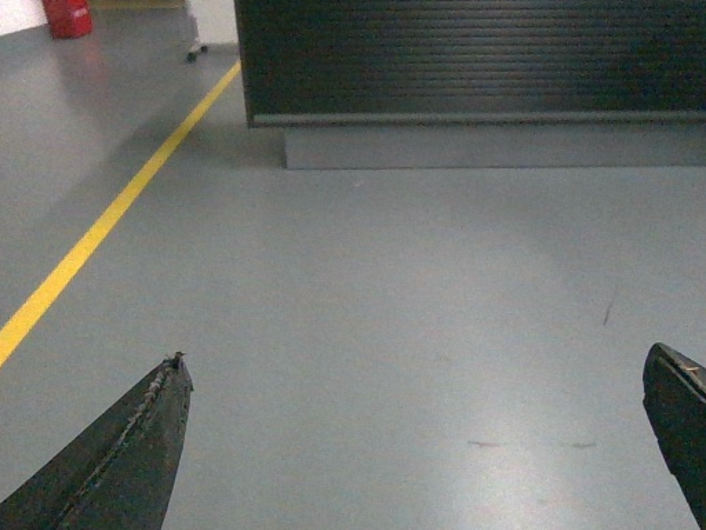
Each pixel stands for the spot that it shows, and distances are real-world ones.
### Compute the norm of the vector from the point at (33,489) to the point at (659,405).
about 9.4 cm

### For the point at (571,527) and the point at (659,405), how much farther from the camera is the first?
about 59.5 cm

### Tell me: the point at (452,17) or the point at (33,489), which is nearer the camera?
the point at (33,489)

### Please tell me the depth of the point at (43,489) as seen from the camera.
about 7.1 cm

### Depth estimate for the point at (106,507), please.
about 7.5 cm

